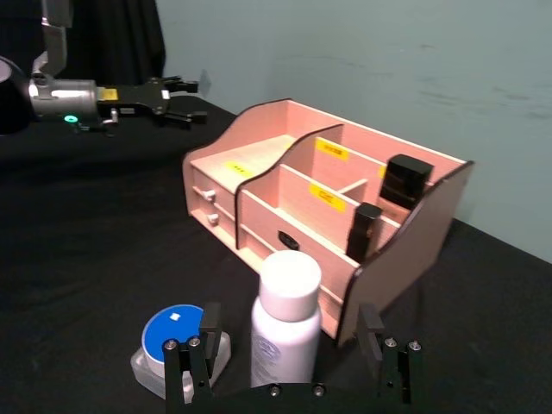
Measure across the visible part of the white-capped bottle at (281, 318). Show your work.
True span ≈ 4.1 cm
Edges: (252, 318), (320, 319)
Apparent span = √((320 - 252)² + (319 - 318)²) = 68 px
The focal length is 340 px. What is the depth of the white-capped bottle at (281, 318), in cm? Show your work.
Depth = focal length · true span / apparent span = 340 · 4.1 / 68 = 20.5 cm
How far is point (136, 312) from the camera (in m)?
0.34
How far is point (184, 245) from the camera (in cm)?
43.0
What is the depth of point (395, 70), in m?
0.51
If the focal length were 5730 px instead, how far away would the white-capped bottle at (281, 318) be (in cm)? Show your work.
Depth = focal length · true span / apparent span = 5730 · 4.1 / 68 = 345.5 cm
